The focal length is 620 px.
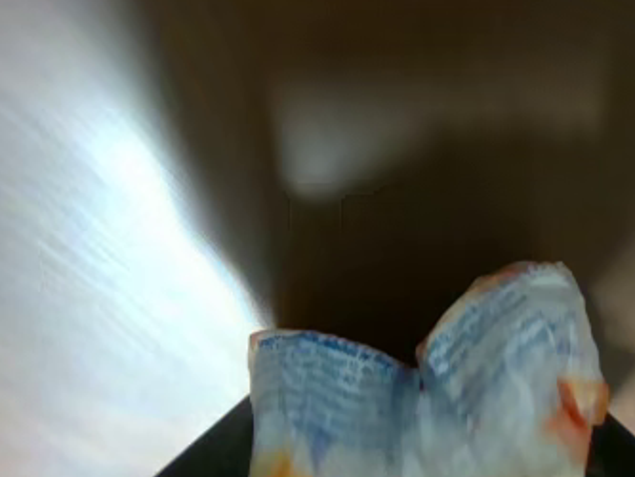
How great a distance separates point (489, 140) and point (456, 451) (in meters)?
0.037

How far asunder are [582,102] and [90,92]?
57 mm

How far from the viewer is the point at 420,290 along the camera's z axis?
92 mm

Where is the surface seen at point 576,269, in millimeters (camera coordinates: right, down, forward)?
(39, 5, 90)

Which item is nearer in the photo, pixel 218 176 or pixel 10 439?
pixel 218 176

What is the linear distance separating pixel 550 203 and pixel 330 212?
3.0 centimetres

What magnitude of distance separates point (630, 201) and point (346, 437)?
5.0 cm

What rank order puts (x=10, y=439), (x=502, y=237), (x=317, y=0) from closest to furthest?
1. (x=317, y=0)
2. (x=502, y=237)
3. (x=10, y=439)

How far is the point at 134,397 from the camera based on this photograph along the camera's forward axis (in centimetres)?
10.7

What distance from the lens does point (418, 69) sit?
0.069 m

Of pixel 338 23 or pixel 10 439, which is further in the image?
pixel 10 439

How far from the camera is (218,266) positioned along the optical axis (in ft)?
0.291

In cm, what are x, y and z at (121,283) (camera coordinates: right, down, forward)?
(-2.7, 0.6, 9.1)

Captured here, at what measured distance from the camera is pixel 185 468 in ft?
0.243

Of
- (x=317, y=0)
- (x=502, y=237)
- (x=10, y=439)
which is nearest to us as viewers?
(x=317, y=0)

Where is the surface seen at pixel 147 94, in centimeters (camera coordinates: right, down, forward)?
(-1.9, -1.6, 7.2)

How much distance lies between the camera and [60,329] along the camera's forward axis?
96 mm

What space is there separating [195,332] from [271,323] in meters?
0.011

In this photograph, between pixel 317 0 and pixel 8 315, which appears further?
pixel 8 315

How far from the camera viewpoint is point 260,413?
0.247 ft

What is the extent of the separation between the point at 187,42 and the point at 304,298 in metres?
0.041

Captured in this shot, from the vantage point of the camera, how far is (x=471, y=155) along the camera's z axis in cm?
7.7

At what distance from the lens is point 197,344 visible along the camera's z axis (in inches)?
3.89
